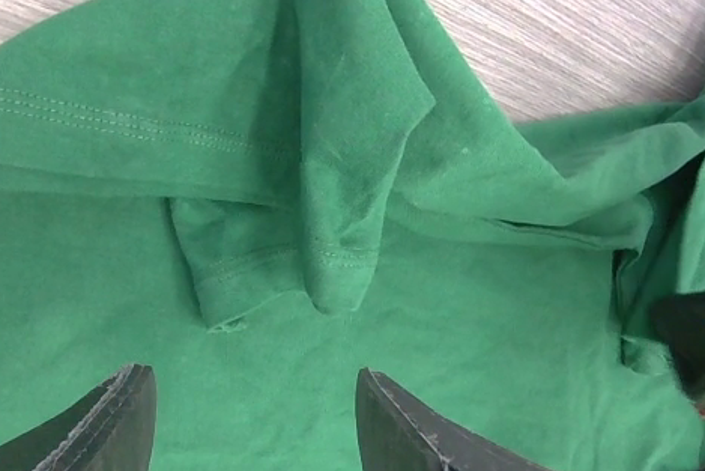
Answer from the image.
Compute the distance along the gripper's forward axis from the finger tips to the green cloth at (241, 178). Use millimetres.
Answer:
about 109 mm
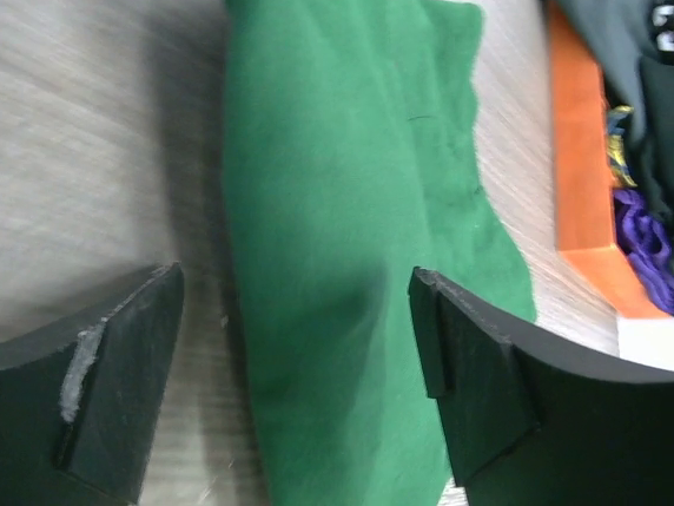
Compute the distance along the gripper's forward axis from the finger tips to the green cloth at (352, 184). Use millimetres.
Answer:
about 29 mm
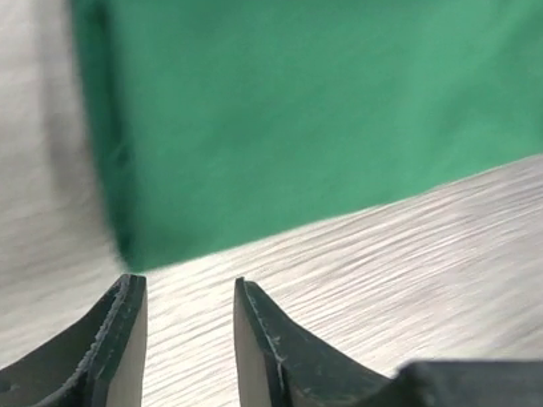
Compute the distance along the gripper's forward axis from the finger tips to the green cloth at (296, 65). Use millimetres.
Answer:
about 57 mm
